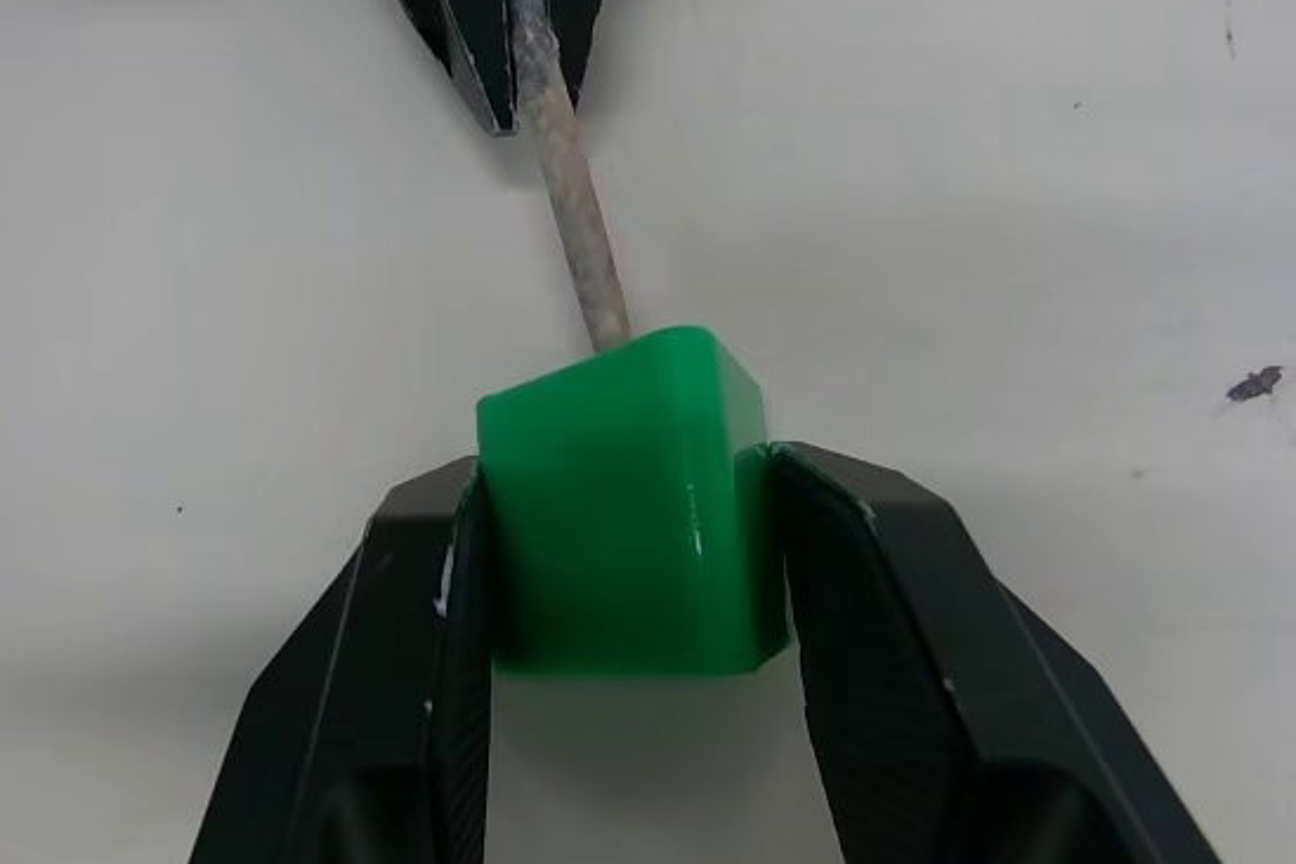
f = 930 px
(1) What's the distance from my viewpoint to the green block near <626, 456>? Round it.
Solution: The green block near <626, 456> sits about 8cm away.
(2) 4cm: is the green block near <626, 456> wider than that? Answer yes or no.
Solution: No
